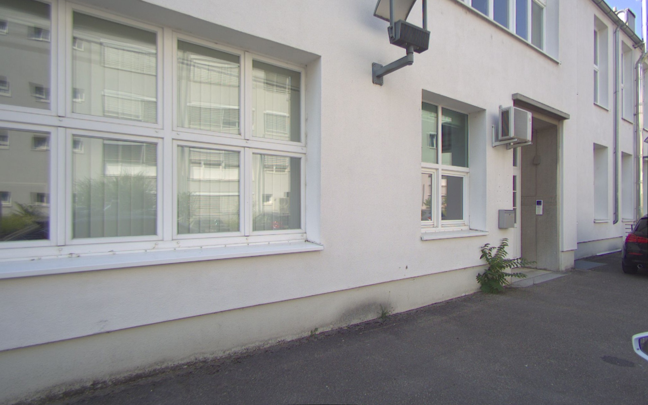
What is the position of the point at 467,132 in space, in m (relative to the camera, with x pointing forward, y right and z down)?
(6.10, 2.58, -1.27)

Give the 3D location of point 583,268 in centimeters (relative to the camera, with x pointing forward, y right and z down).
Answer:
(793, 614, 146)

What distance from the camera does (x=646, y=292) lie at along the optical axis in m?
6.00

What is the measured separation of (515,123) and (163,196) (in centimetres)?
560

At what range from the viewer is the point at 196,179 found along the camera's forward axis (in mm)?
3710

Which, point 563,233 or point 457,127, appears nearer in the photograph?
point 457,127

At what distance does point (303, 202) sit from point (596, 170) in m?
12.1

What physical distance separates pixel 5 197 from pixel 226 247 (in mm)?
10407

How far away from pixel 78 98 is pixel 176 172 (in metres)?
1.03

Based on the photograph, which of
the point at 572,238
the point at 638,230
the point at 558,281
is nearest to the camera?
the point at 558,281

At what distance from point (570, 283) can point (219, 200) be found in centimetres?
672

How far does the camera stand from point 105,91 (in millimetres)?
3169

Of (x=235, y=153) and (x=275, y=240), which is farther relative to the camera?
(x=275, y=240)

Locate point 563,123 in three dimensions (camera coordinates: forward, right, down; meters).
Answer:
(7.97, 5.70, -1.87)

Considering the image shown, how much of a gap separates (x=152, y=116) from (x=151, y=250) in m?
1.21

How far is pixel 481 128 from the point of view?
592cm

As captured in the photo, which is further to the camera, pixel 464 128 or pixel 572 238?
pixel 572 238

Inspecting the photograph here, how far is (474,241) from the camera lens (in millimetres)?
5702

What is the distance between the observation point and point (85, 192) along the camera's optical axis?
308 cm

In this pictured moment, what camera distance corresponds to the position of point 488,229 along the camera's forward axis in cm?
598

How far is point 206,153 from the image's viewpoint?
379 centimetres

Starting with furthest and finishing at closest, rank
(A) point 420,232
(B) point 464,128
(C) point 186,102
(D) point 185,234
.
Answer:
(B) point 464,128 > (A) point 420,232 > (C) point 186,102 > (D) point 185,234

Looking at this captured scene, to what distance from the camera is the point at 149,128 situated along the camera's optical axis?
313 centimetres
